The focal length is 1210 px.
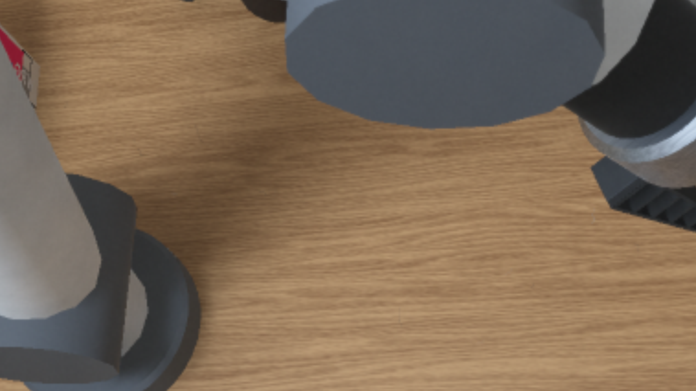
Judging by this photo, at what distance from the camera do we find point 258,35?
940 mm

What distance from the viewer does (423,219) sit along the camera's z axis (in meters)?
0.858

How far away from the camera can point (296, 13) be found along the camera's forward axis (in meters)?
0.370

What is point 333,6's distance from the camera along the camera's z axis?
1.166 feet

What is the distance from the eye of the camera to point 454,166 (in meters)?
0.868

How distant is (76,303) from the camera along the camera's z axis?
725 millimetres
